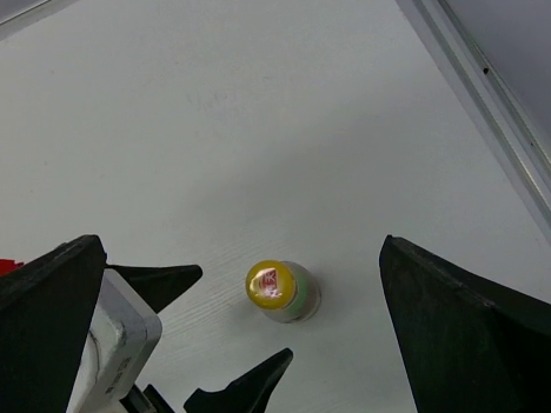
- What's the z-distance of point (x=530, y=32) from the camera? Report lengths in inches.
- It's 18.6 inches away.
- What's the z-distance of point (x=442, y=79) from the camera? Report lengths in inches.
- It's 20.6 inches away.
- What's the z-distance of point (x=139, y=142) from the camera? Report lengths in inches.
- It's 21.8 inches away.
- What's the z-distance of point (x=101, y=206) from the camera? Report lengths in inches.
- It's 21.3 inches away.
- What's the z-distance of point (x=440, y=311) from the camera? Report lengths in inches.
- It's 4.2 inches away.
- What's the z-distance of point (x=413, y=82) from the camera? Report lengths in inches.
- It's 20.7 inches away.
